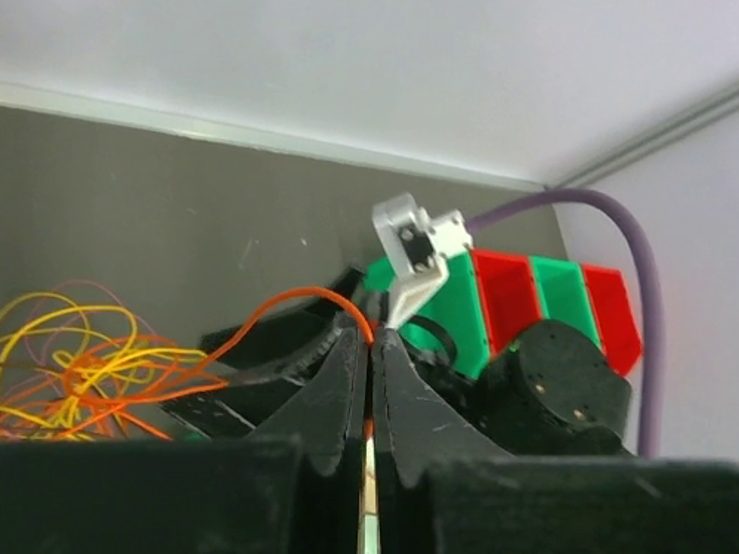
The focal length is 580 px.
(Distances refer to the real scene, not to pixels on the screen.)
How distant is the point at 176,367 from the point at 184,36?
31.9cm

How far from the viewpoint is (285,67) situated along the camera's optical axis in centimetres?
62.2

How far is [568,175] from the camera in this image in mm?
1061

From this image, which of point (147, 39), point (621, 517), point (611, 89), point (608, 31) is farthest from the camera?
point (611, 89)

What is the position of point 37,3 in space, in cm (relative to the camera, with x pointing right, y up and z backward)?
(-28.2, 23.2, -48.0)

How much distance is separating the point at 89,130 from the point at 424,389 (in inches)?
23.22

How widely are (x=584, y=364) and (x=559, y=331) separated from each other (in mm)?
20

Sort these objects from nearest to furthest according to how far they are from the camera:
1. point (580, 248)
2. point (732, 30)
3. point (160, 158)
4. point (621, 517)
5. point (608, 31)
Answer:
point (621, 517), point (160, 158), point (608, 31), point (732, 30), point (580, 248)

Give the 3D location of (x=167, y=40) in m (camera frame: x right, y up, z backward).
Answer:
(-0.195, 0.228, -0.550)

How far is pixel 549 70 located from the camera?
28.40 inches

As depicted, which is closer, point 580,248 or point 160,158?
point 160,158

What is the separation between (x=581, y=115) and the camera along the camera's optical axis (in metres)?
0.85

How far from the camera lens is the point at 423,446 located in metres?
0.08

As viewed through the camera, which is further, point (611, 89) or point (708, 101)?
point (708, 101)

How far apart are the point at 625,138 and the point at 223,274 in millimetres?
713

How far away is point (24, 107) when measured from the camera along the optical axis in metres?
0.56

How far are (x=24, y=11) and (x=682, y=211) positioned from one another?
35.96 inches

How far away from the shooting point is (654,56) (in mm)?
732

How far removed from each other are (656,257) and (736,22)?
0.38m

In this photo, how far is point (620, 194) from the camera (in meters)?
1.00

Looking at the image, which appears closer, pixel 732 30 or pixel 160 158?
pixel 160 158

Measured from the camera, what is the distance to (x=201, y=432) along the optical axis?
1.058 ft

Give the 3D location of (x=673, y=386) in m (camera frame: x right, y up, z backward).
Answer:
(0.485, -0.175, -0.920)
